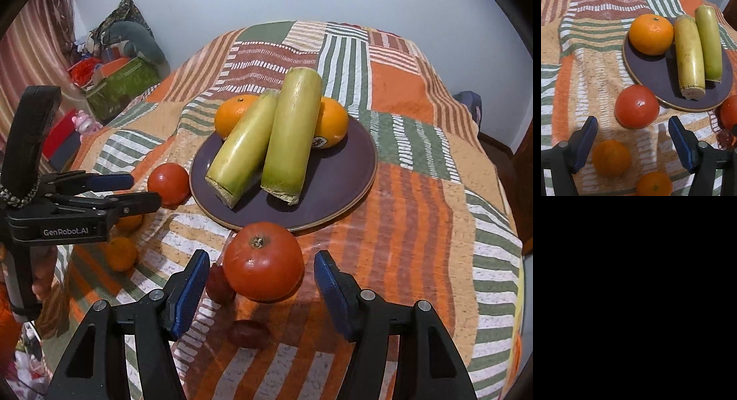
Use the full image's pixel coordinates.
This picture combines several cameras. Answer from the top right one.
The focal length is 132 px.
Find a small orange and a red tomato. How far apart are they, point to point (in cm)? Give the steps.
Small orange: at (611, 157), depth: about 10.1 cm
Red tomato: at (636, 106), depth: about 11.8 cm
Difference in the image plane: about 5.0 cm
Depth difference = 11.8 - 10.1 = 1.7 cm
Straight-line distance = sqrt(difference in the image plane^2 + depth difference^2) = sqrt(5.0^2 + 1.7^2) = 5.3 cm
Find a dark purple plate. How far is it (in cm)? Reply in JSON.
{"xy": [655, 77], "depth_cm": 16.9}
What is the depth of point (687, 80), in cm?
13.9
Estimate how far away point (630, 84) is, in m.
0.16
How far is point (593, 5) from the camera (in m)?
0.24
